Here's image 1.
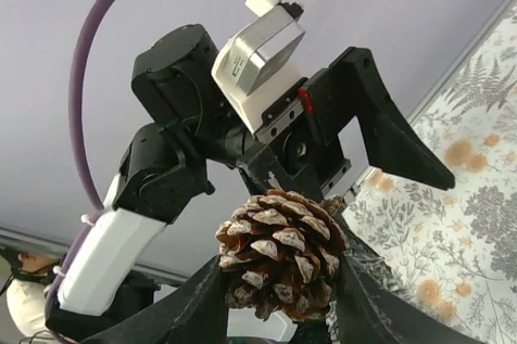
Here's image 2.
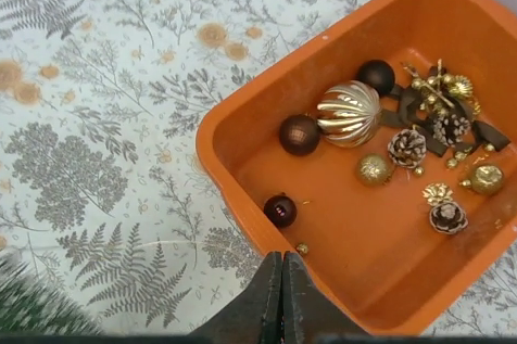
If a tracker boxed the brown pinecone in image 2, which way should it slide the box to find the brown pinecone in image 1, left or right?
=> Left
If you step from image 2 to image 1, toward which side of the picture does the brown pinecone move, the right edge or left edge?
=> Left edge
